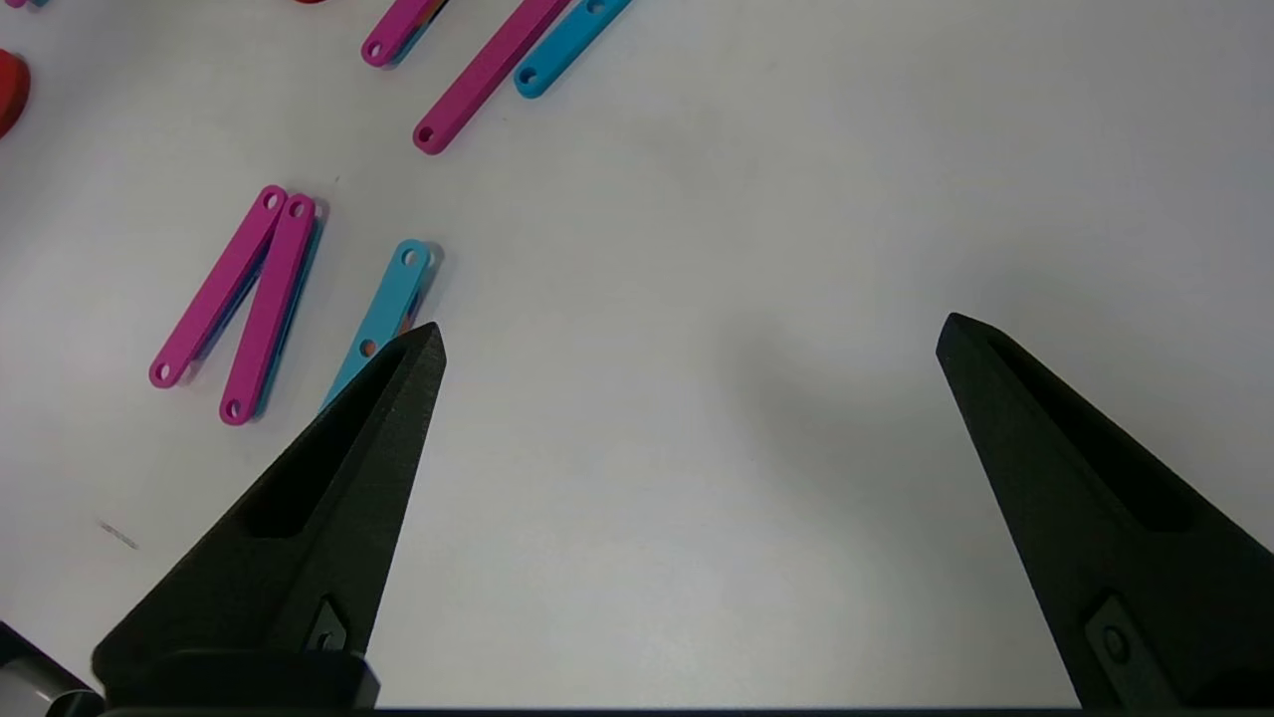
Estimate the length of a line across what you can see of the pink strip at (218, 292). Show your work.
True span ≈ 13.0 cm
Opposite edges: (157, 387), (284, 190)
Apparent span = sqrt((284 - 157)^2 + (387 - 190)^2) = 234 px
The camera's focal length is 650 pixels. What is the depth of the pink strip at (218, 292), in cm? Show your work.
Depth = focal length * true span / apparent span = 650 * 13.0 / 234 = 36.1 cm
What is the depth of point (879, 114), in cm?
29.0
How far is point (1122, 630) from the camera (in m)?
0.076
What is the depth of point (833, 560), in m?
0.257
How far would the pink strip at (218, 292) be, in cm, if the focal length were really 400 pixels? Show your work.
Depth = focal length * true span / apparent span = 400 * 13.0 / 234 = 22.2 cm
